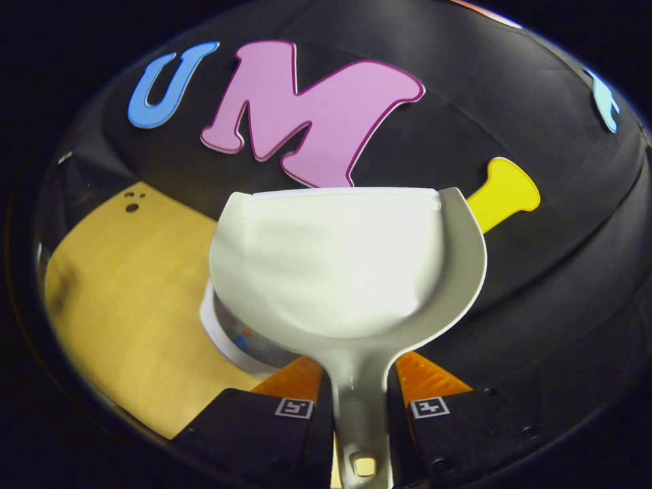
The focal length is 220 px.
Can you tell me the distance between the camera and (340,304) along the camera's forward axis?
151mm

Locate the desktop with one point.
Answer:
[121, 298]

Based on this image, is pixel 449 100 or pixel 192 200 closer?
pixel 449 100

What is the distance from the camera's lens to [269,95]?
23.3 centimetres

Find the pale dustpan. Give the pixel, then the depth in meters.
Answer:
[344,264], 0.162 meters

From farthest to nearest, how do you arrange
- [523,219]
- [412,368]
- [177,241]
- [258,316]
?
1. [177,241]
2. [523,219]
3. [258,316]
4. [412,368]

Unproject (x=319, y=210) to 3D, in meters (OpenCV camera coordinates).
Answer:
(-0.006, -0.032, 0.178)

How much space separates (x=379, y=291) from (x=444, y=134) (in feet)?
0.778

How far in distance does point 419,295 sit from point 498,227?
0.281 m

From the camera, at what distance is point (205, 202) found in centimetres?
44.5

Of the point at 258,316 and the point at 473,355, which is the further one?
the point at 473,355

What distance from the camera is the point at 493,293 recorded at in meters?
0.411

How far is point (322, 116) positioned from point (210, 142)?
22.1 centimetres

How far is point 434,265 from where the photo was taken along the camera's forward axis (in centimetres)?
15.1

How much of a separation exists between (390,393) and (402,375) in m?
0.017

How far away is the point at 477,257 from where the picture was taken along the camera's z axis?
12.7 centimetres

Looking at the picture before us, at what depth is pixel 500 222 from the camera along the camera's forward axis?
0.280 m

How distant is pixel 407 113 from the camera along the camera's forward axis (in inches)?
8.27

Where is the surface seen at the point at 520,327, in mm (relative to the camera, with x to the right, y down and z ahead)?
(478, 241, 340)
